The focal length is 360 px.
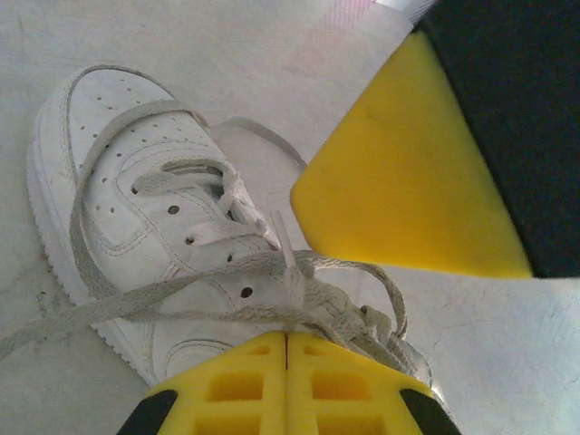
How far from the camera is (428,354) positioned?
0.878 ft

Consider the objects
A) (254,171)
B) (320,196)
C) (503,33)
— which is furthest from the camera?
(254,171)

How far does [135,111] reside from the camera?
0.471 feet

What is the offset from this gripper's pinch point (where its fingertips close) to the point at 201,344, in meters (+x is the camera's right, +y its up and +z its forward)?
(-0.025, -0.001, 0.010)

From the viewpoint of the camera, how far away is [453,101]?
0.042m

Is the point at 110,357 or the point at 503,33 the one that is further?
the point at 110,357

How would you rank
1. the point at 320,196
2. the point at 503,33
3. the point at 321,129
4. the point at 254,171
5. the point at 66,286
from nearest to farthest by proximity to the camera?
the point at 503,33
the point at 320,196
the point at 66,286
the point at 254,171
the point at 321,129

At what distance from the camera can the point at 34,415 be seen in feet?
0.432

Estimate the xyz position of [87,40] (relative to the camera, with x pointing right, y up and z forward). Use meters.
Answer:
(-0.126, 0.114, 0.224)

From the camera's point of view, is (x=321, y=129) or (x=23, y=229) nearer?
(x=23, y=229)

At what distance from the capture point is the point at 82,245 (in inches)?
4.87

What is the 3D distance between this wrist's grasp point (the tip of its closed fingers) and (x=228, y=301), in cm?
2.3

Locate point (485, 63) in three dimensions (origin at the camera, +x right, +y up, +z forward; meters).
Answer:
(0.023, 0.018, 0.040)

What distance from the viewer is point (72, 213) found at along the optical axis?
0.411 ft

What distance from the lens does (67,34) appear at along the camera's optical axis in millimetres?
217

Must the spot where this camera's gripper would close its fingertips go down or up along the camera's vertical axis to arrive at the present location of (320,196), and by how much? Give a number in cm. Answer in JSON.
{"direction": "up", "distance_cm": 3.9}

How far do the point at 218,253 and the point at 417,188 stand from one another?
3.02 inches

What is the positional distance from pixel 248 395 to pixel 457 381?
0.853 ft

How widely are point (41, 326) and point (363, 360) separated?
129 millimetres

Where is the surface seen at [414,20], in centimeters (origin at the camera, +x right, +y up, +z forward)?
(25.0, 38.2, 67.9)

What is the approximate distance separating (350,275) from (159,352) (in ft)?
0.568

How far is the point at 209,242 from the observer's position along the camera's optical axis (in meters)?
0.113

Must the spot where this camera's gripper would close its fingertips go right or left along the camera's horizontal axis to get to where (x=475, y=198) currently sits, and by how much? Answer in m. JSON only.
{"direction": "right", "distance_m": 0.023}

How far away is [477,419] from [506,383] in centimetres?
6.4

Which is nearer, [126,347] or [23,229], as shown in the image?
[126,347]

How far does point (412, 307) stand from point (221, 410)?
254 mm

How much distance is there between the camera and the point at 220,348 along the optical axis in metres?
0.100
